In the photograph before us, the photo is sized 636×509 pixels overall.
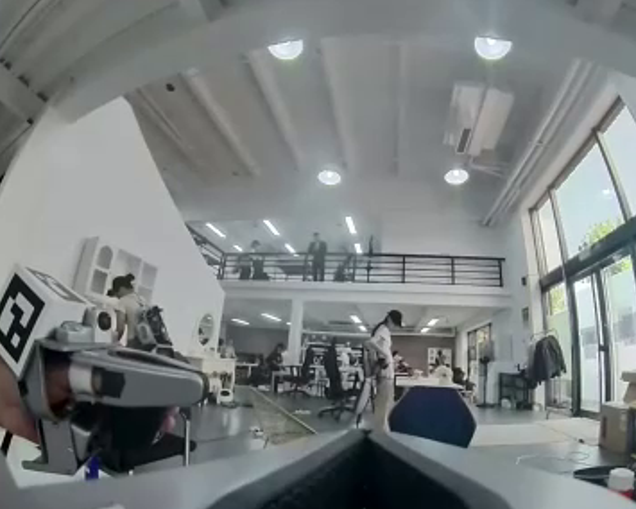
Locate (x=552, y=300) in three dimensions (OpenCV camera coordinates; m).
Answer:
(4.492, 0.748, 3.932)

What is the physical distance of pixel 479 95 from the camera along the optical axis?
3.765m

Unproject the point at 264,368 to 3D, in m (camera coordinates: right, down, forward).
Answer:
(-1.433, 2.817, 6.465)

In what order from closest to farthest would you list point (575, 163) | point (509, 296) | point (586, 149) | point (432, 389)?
1. point (432, 389)
2. point (586, 149)
3. point (575, 163)
4. point (509, 296)

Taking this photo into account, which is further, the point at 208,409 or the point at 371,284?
the point at 371,284

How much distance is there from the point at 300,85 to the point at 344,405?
238.01 inches

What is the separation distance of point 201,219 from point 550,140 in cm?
858.6

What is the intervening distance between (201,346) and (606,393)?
6425 millimetres

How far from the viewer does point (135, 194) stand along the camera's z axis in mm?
3289

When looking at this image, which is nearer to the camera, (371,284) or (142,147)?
(142,147)

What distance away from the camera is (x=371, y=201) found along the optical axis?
7.066 meters

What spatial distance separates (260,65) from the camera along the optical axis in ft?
15.331

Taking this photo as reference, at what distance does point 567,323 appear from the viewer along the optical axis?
3366 mm

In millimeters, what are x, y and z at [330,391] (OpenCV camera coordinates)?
(138, 2079, 3778)

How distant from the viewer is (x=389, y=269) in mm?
6553

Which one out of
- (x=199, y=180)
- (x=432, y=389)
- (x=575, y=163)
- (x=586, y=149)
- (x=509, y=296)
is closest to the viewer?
(x=432, y=389)

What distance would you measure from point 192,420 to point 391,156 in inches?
261.89

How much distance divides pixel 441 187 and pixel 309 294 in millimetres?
4490

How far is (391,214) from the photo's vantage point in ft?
23.135

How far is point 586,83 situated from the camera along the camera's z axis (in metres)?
2.475

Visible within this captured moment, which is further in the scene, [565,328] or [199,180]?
[199,180]

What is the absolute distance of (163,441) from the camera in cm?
110.9

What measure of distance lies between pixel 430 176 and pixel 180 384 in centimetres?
735.9
